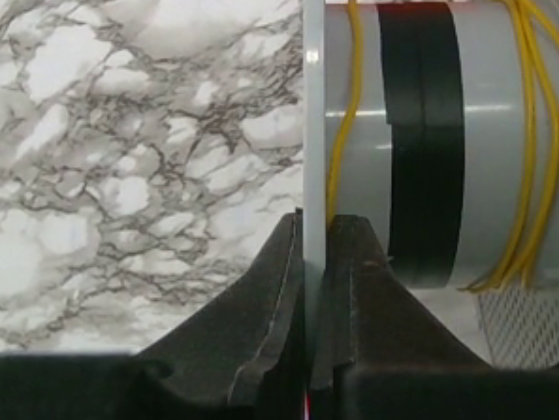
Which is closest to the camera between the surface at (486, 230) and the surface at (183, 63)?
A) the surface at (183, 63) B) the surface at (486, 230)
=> B
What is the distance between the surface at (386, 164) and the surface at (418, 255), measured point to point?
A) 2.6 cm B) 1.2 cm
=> A
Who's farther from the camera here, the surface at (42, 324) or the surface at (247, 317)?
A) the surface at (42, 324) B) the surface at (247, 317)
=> A
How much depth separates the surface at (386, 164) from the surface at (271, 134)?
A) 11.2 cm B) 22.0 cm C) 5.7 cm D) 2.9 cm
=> B
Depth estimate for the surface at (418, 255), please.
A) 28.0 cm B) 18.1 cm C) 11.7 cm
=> B
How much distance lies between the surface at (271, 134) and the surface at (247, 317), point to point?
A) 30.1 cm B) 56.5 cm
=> A
